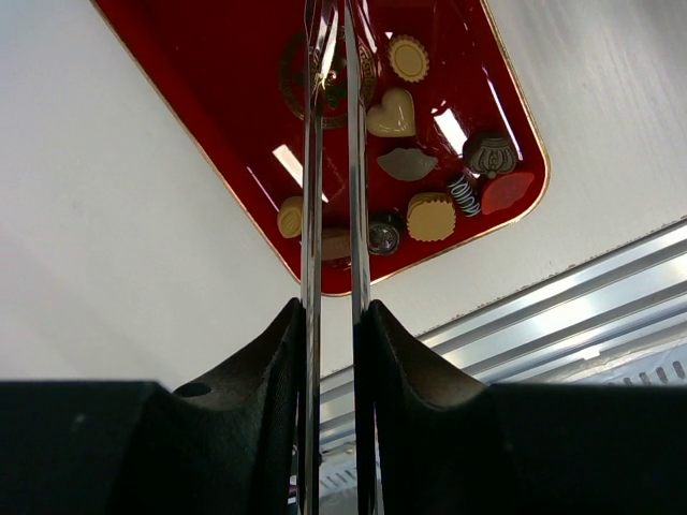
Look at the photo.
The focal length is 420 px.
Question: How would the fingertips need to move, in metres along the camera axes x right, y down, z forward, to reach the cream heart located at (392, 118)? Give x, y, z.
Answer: [0.029, -0.095, 0.078]

